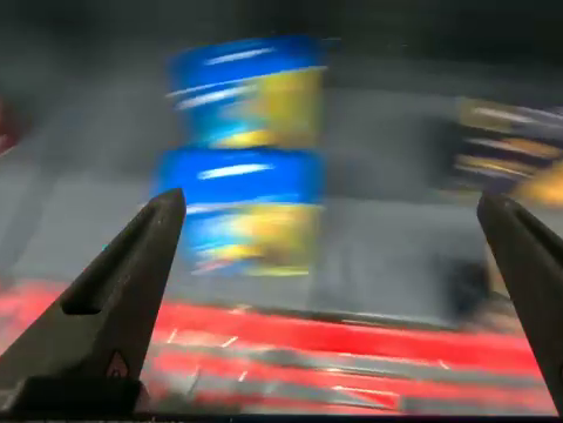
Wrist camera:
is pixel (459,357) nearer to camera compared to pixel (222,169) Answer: No
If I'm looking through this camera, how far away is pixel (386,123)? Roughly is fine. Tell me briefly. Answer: Somewhere near 19 inches.
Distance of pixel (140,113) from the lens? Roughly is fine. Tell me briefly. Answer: About 20 inches from the camera.
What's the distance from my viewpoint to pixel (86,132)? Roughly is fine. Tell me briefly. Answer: 19 inches, roughly.
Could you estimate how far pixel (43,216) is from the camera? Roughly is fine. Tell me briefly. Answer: Depth: 17 inches.
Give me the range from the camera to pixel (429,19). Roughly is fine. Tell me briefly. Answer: 16 inches, roughly.
